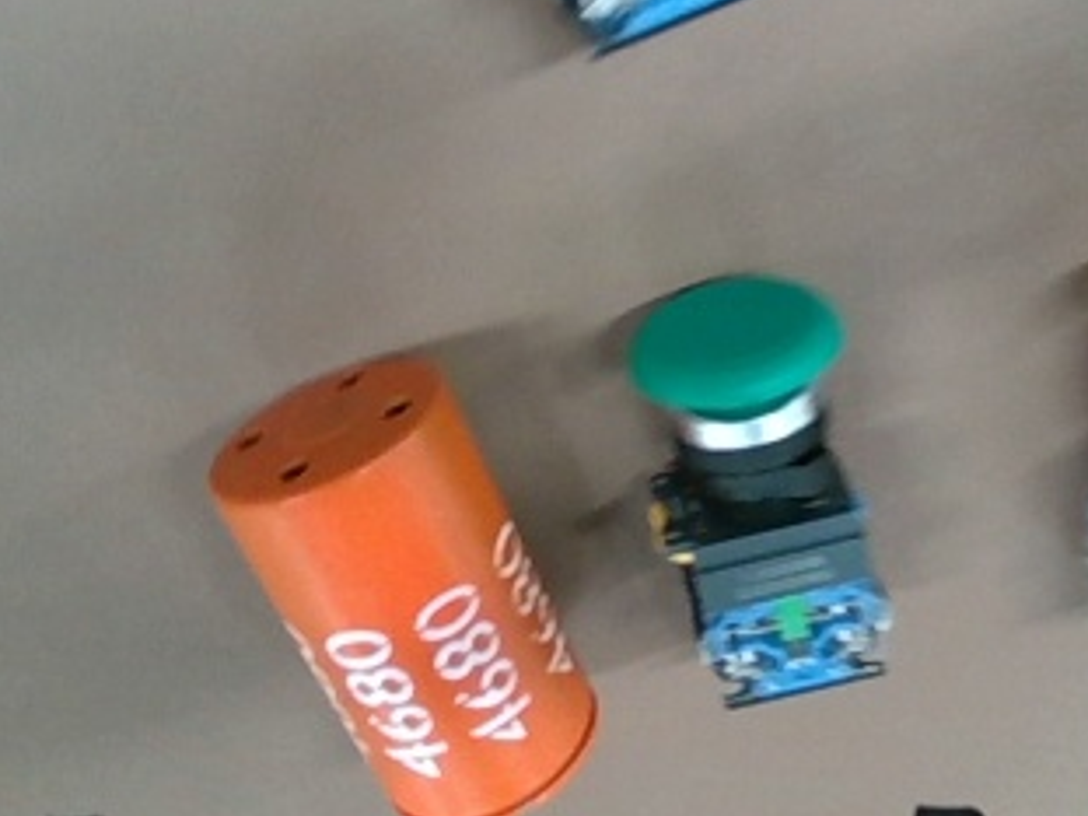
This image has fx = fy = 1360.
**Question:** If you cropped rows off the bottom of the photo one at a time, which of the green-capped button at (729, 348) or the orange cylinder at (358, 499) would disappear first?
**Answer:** The orange cylinder

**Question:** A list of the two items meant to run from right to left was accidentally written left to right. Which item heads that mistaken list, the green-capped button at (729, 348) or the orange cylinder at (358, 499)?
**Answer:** The orange cylinder

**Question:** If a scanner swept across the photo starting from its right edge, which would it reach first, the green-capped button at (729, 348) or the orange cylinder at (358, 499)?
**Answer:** The green-capped button

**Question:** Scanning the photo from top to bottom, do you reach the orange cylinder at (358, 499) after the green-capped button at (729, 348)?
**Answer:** Yes

